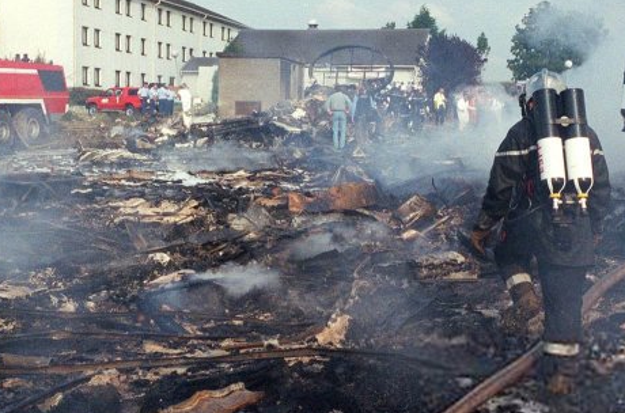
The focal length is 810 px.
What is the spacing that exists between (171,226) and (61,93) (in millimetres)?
15620

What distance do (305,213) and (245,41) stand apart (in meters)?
46.4

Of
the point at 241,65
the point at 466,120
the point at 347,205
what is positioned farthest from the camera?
the point at 241,65

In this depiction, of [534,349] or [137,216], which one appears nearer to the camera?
[534,349]

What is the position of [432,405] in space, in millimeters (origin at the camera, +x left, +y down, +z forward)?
(-713, 1185, 4828)

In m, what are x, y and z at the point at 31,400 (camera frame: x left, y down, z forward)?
(1.70, 1.17, 4.85)

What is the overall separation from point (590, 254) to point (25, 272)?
5.70 meters

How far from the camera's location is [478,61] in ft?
140

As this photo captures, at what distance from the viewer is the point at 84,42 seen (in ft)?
143

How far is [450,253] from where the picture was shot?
8439mm

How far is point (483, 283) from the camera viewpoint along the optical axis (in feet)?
25.1

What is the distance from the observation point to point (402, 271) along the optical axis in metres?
8.11

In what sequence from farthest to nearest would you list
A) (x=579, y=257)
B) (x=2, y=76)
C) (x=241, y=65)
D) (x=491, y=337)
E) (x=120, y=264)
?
(x=241, y=65) > (x=2, y=76) > (x=120, y=264) > (x=491, y=337) > (x=579, y=257)

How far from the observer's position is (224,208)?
36.3ft

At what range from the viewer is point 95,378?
17.2 feet

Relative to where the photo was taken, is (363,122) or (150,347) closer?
(150,347)

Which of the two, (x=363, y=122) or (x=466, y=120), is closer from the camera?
(x=363, y=122)

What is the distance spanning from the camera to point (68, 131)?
2711 centimetres

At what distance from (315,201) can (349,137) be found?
12.2 meters

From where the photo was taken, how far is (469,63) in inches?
1597

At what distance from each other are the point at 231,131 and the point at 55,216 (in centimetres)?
1471

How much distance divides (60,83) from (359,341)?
20.5 meters

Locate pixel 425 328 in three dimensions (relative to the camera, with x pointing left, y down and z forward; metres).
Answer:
(-0.86, 0.92, 6.17)
